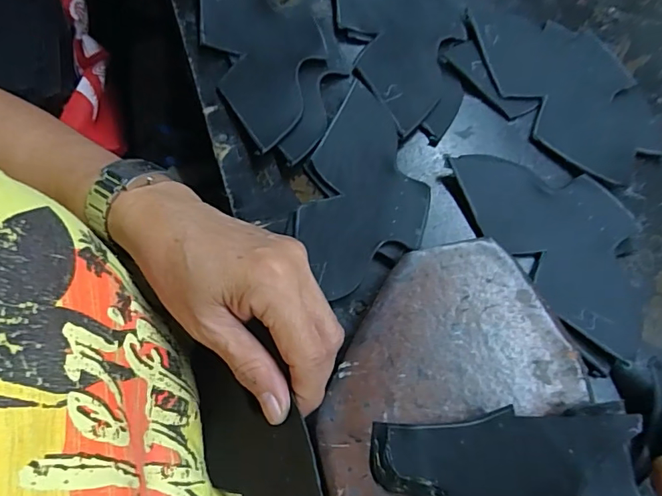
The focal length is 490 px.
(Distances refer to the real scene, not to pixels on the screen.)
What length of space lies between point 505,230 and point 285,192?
0.163 m

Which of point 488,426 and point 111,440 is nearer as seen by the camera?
point 111,440

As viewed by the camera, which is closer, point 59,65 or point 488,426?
point 488,426

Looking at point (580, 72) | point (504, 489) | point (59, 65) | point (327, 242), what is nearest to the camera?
point (504, 489)

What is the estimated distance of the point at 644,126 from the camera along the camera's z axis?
388mm

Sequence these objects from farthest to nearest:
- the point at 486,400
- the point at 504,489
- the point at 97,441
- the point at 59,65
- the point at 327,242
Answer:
the point at 59,65 > the point at 327,242 > the point at 486,400 > the point at 504,489 > the point at 97,441

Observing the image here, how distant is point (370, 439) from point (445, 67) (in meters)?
0.284

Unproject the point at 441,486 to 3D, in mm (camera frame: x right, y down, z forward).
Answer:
(65, 142, 277)

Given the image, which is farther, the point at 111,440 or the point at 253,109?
the point at 253,109

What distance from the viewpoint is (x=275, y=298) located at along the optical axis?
8.90 inches

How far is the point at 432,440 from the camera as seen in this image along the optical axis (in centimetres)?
28.8

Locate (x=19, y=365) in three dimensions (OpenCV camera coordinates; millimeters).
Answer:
(-120, 46, 180)

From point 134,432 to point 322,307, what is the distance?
0.111 m

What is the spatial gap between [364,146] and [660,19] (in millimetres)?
267

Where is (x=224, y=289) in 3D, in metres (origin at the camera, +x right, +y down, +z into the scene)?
(-0.051, 0.021, 0.230)

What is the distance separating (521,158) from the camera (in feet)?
1.236

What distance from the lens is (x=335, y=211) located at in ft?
1.172

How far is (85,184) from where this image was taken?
27.1 cm

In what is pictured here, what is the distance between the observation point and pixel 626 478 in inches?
11.18

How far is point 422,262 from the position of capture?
0.335 meters

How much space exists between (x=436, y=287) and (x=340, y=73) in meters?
0.188

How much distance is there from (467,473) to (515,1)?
36.9 cm

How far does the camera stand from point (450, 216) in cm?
36.7
